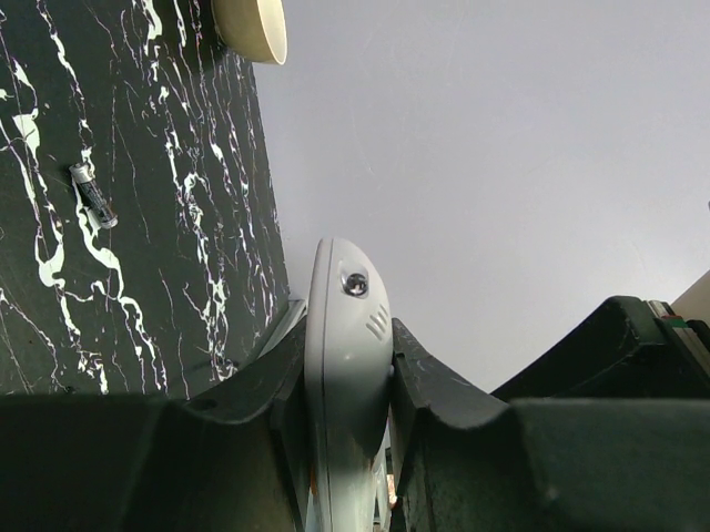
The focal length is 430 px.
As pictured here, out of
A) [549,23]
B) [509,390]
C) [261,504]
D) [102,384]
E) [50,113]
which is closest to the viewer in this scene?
[261,504]

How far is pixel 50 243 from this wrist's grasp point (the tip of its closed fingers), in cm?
19.5

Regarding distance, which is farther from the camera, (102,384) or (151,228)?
(151,228)

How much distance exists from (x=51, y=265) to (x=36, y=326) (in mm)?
35

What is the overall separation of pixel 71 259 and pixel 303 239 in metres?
0.497

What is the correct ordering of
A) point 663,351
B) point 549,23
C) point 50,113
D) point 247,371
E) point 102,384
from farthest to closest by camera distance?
point 549,23 → point 102,384 → point 50,113 → point 663,351 → point 247,371

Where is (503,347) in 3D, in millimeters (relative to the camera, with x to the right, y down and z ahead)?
(262, 138, 771)

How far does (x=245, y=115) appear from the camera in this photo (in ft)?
1.851

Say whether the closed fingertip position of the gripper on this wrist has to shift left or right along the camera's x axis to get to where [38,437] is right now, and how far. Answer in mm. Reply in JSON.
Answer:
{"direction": "left", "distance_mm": 22}

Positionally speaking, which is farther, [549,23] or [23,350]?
[549,23]

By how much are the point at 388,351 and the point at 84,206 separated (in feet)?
0.819

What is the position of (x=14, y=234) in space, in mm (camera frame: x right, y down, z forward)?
(-174, -18, 218)

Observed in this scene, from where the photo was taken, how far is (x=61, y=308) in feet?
0.799

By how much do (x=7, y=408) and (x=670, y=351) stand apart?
0.165 metres

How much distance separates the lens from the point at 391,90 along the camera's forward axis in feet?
2.181

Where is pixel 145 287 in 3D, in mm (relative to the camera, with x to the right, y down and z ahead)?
(-159, 13, 324)

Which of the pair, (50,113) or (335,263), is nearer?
(335,263)

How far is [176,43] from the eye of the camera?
39.7 cm

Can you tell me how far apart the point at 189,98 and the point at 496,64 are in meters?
0.457

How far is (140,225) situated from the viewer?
322 mm

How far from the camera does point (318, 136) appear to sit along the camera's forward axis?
2.271 ft

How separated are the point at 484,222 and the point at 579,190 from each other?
15.5cm

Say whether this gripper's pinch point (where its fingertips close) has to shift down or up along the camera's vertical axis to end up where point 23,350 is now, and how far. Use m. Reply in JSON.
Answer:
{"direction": "down", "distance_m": 0.022}

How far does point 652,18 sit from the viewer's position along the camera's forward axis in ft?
1.983

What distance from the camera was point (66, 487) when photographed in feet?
0.097

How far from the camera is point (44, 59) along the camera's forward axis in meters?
0.246

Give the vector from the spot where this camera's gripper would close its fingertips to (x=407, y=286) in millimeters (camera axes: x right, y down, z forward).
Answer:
(90, 9, 604)
